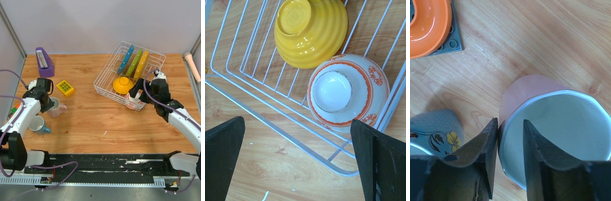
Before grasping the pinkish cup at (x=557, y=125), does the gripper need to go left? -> No.
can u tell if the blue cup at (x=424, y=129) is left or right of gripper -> Should be left.
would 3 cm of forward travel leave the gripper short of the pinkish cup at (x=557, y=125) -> No.
